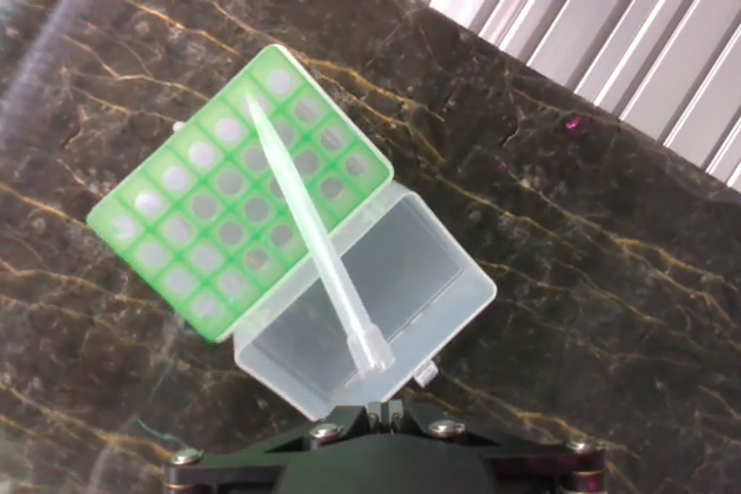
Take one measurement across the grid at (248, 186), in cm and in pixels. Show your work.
Actual span: about 12.4 cm
Edges: (148, 283), (334, 105)
Apparent span = sqrt((334 - 148)^2 + (283 - 105)^2) = 257 px
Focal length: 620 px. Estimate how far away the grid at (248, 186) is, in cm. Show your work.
Distance from the camera = focal length * actual span / apparent span = 620 * 12.4 / 257 = 29.9 cm
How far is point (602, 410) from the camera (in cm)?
47.0
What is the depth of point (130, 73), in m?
0.412
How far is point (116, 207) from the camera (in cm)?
29.6
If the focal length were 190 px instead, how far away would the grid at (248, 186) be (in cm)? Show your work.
Distance from the camera = focal length * actual span / apparent span = 190 * 12.4 / 257 = 9.2 cm
